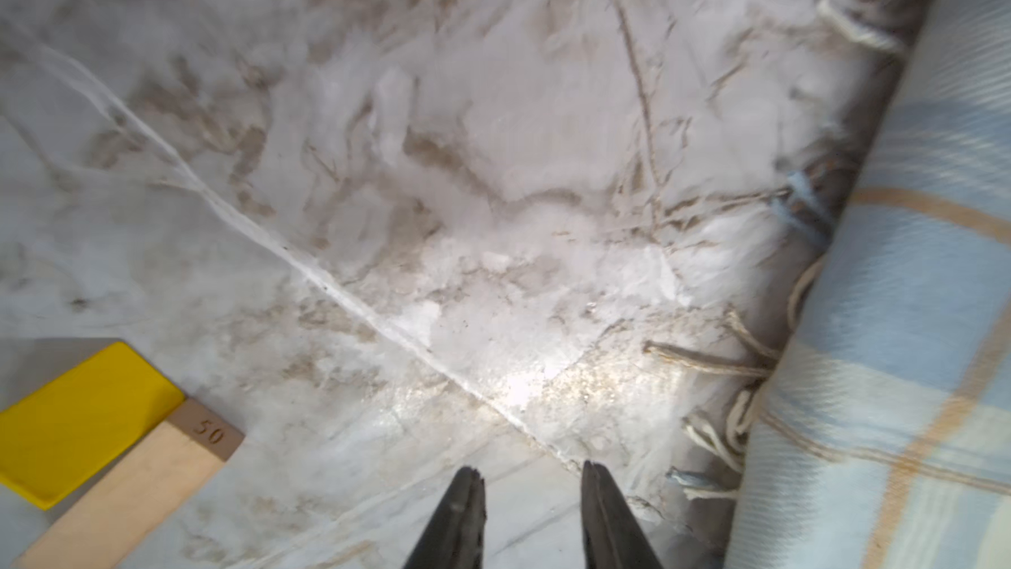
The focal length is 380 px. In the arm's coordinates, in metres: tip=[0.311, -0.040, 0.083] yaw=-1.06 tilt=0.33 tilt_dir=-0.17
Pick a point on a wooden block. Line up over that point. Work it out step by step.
Wooden block: at (167, 466)
Going straight down, the gripper lands at: (502, 361)
Offset right in the picture ≈ -0.118 m
Offset up in the picture ≈ -0.021 m
Picture right, in the arm's axes = (cos(yaw), sin(yaw)) = (cos(-1.06), sin(-1.06)) = (0.489, -0.872)
Picture up, in the arm's axes = (-sin(yaw), cos(yaw)) = (0.872, 0.489)
Move = offset right × picture right + offset up × picture up = -0.118 × (0.489, -0.872) + (-0.021) × (0.872, 0.489) = (-0.076, 0.093) m
Target = tip + move = (0.311, -0.040) + (-0.076, 0.093) = (0.235, 0.053) m
Length of the move = √((-0.076)² + 0.093²) = 0.120 m
Lined up to begin with (within 0.02 m)? 0.120 ≥ 0.02, so no
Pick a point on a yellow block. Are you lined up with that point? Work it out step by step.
Yellow block: at (88, 414)
Going straight down, the gripper lands at: (502, 361)
Offset right in the picture ≈ -0.137 m
Offset up in the picture ≈ 0.000 m
Picture right, in the arm's axes = (cos(yaw), sin(yaw)) = (cos(-1.06), sin(-1.06)) = (0.489, -0.872)
Picture up, in the arm's axes = (-sin(yaw), cos(yaw)) = (0.872, 0.489)
Move = offset right × picture right + offset up × picture up = -0.137 × (0.489, -0.872) + 0.000 × (0.872, 0.489) = (-0.067, 0.119) m
Target = tip + move = (0.311, -0.040) + (-0.067, 0.119) = (0.244, 0.079) m
Length of the move = √((-0.067)² + 0.119²) = 0.137 m
Lined up (within 0.02 m)? 0.137 ≥ 0.02, so no
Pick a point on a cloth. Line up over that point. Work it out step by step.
Cloth: at (913, 483)
Going straight down, the gripper lands at: (502, 361)
Offset right in the picture ≈ 0.161 m
Offset up in the picture ≈ -0.043 m
Picture right, in the arm's axes = (cos(yaw), sin(yaw)) = (cos(-1.06), sin(-1.06)) = (0.489, -0.872)
Picture up, in the arm's axes = (-sin(yaw), cos(yaw)) = (0.872, 0.489)
Move = offset right × picture right + offset up × picture up = 0.161 × (0.489, -0.872) + (-0.043) × (0.872, 0.489) = (0.041, -0.161) m
Target = tip + move = (0.311, -0.040) + (0.041, -0.161) = (0.352, -0.201) m
Length of the move = √(0.041² + (-0.161)²) = 0.166 m
Lined up to begin with (within 0.02 m)? 0.166 ≥ 0.02, so no
